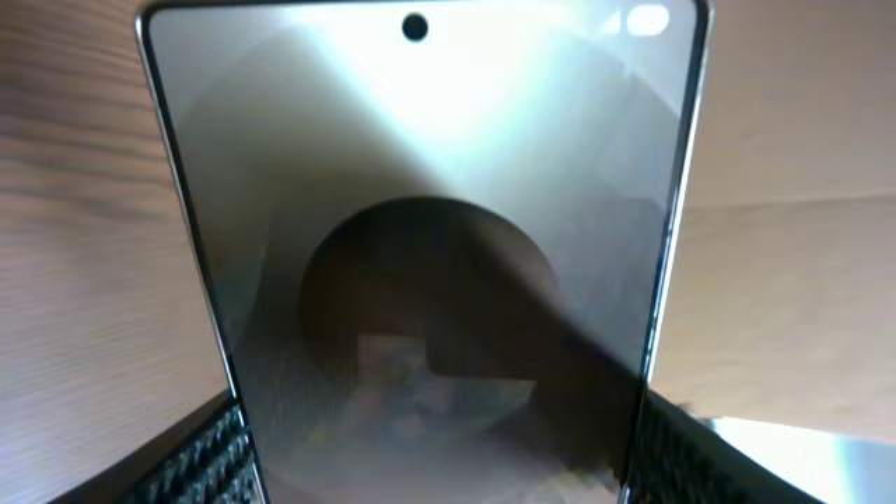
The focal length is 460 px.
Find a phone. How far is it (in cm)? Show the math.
Pixel: (430, 147)
Edges: (195, 252), (672, 252)
Size in the image = 672 − 195 = 477 px
Physical size ≈ 7.9 cm
Distance = focal length × physical size / size in the image = 460 × 7.9 / 477 = 7.6 cm
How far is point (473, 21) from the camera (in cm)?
6.3
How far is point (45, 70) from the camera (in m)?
0.22
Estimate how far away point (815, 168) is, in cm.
73.2
